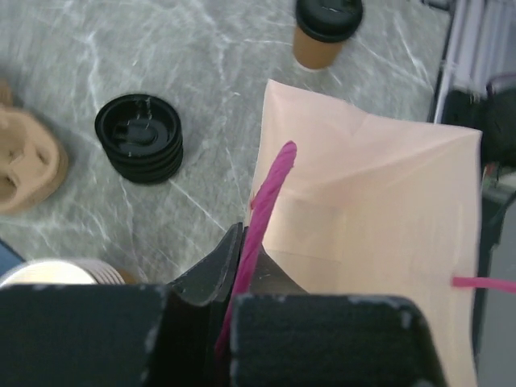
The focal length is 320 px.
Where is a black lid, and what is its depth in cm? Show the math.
Position in the image: (328, 20)
Edge pixels: (297, 21), (360, 21)
Size in the image = 360 - 297 = 63 px
Real size ≈ 7.6 cm
Distance from the camera = focal length * real size / size in the image = 320 * 7.6 / 63 = 38.6 cm
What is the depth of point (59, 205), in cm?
40.1
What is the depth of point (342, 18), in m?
0.369
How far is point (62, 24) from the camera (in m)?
0.455
